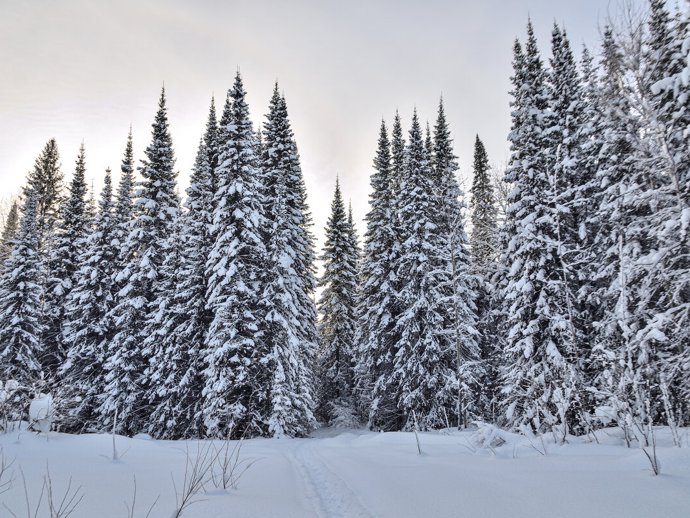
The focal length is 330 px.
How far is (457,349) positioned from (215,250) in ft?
44.8

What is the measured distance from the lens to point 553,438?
6293 millimetres

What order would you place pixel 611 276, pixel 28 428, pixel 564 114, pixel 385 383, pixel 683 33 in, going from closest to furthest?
1. pixel 28 428
2. pixel 683 33
3. pixel 611 276
4. pixel 564 114
5. pixel 385 383

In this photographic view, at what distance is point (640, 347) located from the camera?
9715 mm

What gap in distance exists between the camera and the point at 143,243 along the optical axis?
19.5 meters

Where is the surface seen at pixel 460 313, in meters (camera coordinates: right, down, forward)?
(6.61, 3.11, 18.58)

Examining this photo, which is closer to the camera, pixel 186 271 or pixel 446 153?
pixel 186 271

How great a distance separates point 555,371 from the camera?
508 inches

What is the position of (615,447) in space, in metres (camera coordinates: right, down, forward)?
(4.31, 3.00, 5.17)

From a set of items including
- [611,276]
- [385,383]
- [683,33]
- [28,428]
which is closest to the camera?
[28,428]

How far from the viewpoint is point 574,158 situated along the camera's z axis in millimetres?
14392

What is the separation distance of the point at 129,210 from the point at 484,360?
2474cm

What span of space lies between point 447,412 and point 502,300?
279 inches

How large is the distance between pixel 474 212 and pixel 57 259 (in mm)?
31297

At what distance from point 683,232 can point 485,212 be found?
50.3 feet

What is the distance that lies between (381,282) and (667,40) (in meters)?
16.0

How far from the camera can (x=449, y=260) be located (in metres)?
19.5

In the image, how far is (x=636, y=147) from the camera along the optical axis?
10.5 metres

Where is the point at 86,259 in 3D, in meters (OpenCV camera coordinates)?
(-16.70, 0.02, 21.48)

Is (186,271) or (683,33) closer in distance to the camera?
(683,33)

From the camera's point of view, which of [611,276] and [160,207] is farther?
[160,207]

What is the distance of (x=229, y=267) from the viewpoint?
644 inches

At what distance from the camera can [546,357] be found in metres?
13.5
